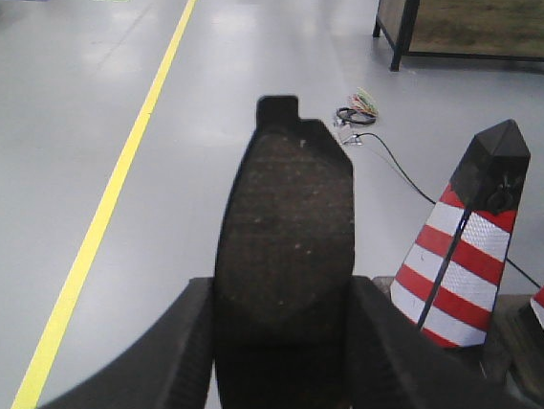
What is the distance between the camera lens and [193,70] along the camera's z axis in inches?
105.40

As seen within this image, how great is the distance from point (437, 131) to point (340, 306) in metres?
2.31

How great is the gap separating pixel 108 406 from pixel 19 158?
6.837ft

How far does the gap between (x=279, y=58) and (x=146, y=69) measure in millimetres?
797

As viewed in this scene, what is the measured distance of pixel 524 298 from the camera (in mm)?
1410

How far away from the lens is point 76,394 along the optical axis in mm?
76

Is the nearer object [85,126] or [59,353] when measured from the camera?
[59,353]

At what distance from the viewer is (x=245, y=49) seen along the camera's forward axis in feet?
9.79

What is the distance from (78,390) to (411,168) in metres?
2.03

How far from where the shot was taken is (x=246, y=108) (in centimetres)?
233.8

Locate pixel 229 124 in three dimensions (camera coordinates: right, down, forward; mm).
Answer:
(-197, -371, 2198)

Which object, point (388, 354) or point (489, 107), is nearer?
point (388, 354)

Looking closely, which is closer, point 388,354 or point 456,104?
point 388,354

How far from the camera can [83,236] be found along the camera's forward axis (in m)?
1.56

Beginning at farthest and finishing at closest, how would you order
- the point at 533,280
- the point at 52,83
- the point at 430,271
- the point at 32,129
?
the point at 52,83 → the point at 32,129 → the point at 533,280 → the point at 430,271

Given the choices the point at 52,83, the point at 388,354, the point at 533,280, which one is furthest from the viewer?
the point at 52,83

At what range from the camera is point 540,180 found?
197.6 cm

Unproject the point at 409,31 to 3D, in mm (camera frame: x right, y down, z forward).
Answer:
(793, -999, 2702)

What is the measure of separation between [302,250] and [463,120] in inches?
97.94

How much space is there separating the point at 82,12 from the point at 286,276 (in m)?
3.77

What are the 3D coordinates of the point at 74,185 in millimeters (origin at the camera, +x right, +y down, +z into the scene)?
(-736, -72, 1776)

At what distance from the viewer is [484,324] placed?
45.26 inches

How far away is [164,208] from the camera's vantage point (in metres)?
1.70
